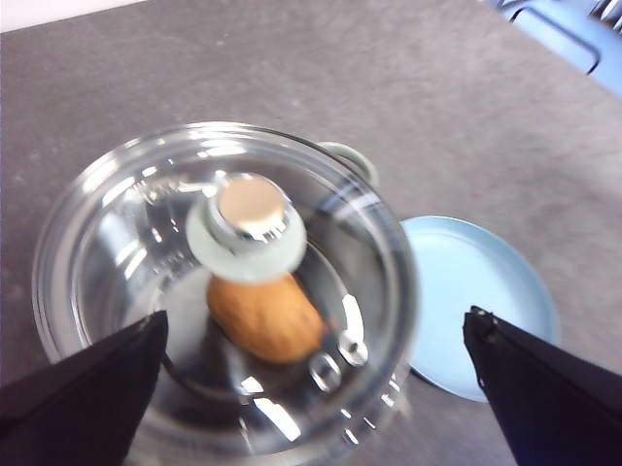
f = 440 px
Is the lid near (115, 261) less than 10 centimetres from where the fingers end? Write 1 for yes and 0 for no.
0
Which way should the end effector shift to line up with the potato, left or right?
Left
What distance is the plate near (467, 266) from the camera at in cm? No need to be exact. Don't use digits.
Fifty centimetres
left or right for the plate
Right
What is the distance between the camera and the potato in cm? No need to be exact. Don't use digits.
Thirty-one centimetres
